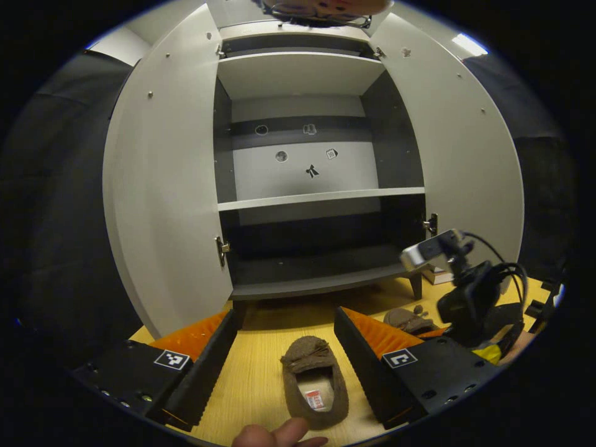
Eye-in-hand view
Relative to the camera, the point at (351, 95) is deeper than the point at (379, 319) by 20 cm.
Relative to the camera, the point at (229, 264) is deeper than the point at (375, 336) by 32 cm.
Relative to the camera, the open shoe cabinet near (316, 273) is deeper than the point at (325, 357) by 22 cm.
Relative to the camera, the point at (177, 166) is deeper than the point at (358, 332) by 12 cm.
